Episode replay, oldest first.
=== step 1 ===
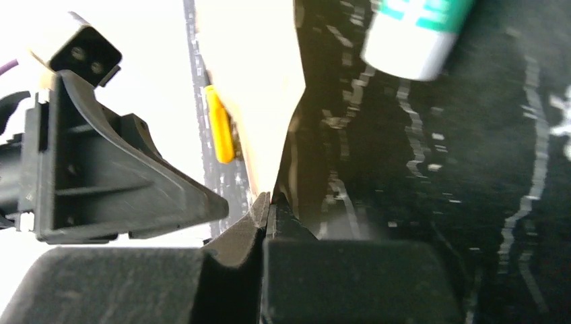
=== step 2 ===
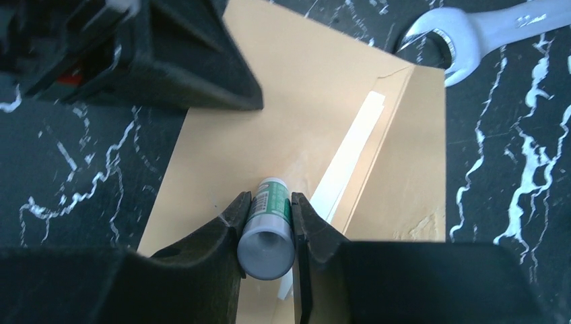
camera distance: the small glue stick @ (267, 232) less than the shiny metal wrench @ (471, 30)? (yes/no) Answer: yes
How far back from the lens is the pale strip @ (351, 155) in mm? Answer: 171 mm
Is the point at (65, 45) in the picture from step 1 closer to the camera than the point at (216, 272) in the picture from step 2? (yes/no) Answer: no
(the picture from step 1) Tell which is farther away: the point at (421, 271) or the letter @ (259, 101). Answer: the letter @ (259, 101)
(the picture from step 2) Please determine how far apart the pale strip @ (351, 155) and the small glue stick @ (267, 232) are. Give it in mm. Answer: 83 mm
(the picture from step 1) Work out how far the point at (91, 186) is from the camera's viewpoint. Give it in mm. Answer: 171 mm
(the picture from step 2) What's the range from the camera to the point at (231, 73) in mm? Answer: 136 mm
